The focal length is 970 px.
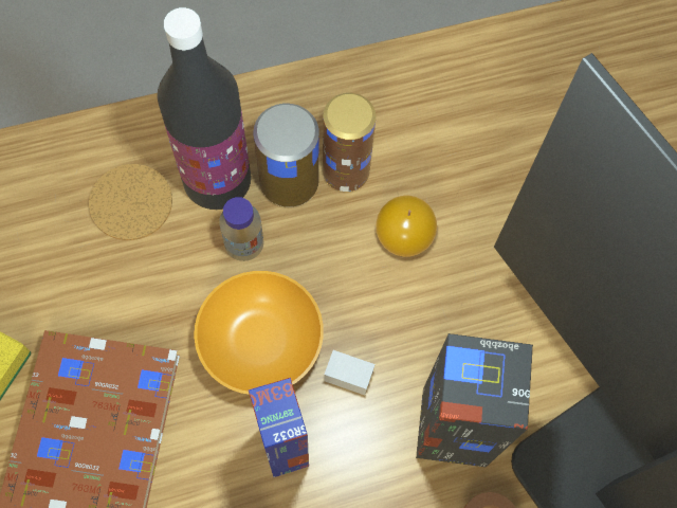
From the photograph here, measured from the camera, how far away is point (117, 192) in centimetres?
107.3

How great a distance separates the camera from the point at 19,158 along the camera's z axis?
108.9 centimetres

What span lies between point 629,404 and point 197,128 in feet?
1.511

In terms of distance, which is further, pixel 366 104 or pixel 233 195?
pixel 233 195

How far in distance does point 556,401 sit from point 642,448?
9.6cm

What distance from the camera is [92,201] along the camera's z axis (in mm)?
1068

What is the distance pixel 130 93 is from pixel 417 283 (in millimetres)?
990

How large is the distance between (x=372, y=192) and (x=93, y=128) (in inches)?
12.80

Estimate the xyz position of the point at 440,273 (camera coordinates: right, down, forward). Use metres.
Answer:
(0.111, 0.021, 1.051)

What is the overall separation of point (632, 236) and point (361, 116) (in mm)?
364

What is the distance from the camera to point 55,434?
961mm

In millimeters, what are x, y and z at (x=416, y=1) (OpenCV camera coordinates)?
(156, -505, 1934)

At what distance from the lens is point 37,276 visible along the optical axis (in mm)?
1040

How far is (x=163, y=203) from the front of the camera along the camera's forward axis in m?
1.069

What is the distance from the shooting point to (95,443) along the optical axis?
958 millimetres

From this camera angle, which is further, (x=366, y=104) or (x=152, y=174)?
(x=152, y=174)

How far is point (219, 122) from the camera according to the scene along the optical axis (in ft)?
2.953

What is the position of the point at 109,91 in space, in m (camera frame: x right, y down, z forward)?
(-0.434, -0.308, 1.846)

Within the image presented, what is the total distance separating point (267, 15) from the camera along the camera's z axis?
191.4 centimetres

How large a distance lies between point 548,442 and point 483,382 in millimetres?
223
